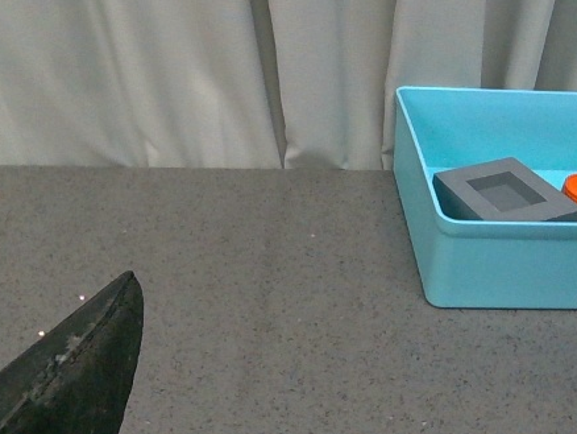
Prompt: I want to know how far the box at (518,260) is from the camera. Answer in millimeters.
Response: 405 mm

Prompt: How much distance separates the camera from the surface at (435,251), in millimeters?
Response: 414 mm

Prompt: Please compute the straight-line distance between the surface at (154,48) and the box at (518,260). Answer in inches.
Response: 16.3 in

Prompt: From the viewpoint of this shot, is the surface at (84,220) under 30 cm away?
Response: nope

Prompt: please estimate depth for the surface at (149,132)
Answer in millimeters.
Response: 607 mm

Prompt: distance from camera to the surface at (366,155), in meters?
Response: 0.631 m

